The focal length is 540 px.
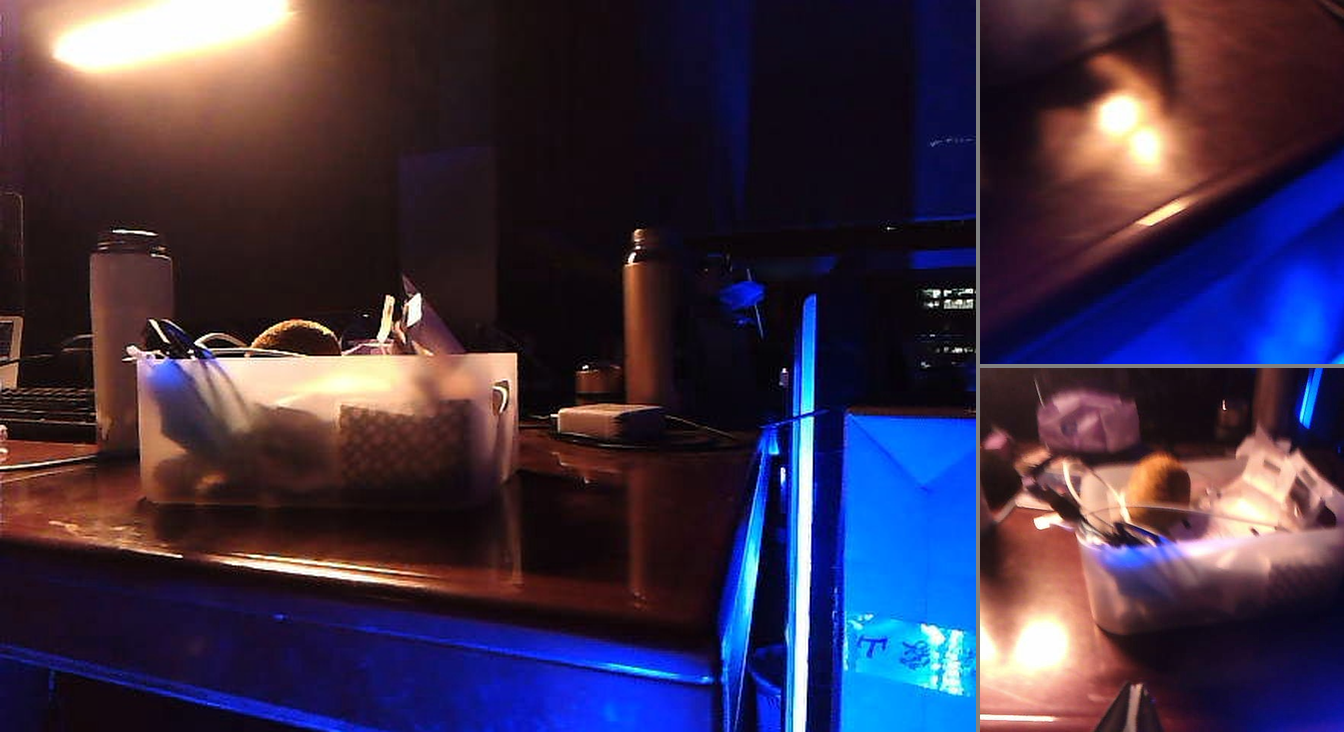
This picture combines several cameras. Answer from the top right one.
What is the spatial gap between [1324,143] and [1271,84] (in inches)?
2.14

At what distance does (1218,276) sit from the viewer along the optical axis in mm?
261

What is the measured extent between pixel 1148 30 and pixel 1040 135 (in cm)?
11.9

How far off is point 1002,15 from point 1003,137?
0.06 metres

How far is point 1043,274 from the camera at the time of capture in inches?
8.44

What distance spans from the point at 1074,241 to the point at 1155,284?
3.9 cm

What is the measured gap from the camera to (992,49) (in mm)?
289

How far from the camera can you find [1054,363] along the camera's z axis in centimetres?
21.9

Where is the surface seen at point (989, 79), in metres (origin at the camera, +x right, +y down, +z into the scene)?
(-0.090, -0.054, 0.298)

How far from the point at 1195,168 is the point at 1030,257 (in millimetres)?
84

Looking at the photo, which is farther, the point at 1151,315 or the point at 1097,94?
the point at 1097,94

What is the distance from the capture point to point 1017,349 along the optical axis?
20.4cm

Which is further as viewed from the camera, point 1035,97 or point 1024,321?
point 1035,97

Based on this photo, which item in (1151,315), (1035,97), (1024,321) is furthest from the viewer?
(1035,97)

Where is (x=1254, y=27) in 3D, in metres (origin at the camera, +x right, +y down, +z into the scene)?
(0.062, -0.104, 0.359)

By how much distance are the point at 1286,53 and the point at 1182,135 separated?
10.8 centimetres

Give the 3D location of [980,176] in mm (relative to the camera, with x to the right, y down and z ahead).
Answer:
(-80, -3, 254)

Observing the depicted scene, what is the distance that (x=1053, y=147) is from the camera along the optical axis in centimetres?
26.8

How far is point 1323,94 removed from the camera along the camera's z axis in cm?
30.3

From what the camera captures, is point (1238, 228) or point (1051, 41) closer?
point (1238, 228)

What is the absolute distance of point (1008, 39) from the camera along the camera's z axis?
28.9 centimetres

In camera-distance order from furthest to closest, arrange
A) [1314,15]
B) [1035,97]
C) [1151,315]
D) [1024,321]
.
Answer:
[1314,15] → [1035,97] → [1151,315] → [1024,321]

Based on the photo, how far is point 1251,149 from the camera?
26.7cm
